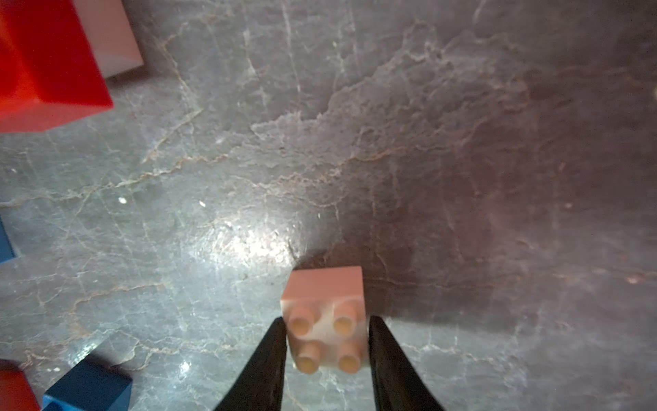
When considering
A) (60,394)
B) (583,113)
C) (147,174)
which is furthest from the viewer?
(60,394)

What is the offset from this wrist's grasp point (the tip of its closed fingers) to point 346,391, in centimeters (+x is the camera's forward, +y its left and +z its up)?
(2.7, -1.1, -4.3)

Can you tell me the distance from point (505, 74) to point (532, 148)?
0.026 metres

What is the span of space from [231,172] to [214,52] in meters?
0.041

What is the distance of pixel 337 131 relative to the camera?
3.43 inches

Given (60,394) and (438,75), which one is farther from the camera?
(60,394)

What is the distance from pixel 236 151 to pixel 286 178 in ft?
0.074

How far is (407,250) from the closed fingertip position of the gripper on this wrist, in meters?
0.047

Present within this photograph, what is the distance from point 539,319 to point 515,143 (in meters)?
0.073

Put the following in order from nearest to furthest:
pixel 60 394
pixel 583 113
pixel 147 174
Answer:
pixel 583 113, pixel 147 174, pixel 60 394

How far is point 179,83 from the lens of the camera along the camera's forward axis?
0.290 feet

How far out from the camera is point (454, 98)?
0.080 metres

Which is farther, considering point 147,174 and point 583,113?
point 147,174

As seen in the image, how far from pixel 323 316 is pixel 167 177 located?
0.085 metres

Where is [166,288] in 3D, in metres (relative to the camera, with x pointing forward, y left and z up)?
(0.116, 0.079, -0.041)

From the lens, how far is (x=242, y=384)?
6.3cm

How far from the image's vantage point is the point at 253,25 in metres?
0.081

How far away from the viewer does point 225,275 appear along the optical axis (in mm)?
110

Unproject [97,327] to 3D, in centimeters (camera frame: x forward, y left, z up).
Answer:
(12.9, 12.7, -6.5)

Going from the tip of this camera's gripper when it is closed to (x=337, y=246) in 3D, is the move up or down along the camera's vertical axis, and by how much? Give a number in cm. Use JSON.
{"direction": "up", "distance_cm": 3.3}

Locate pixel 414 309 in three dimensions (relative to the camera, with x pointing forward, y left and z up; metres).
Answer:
(0.104, -0.040, -0.045)

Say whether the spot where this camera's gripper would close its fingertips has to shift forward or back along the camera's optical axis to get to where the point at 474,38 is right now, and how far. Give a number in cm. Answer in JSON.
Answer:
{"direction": "back", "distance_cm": 2.0}

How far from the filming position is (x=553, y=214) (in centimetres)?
8.7

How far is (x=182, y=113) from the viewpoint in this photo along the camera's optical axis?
91 mm

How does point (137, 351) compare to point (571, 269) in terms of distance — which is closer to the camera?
point (571, 269)

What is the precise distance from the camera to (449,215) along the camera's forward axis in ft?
0.299

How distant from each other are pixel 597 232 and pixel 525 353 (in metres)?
0.057
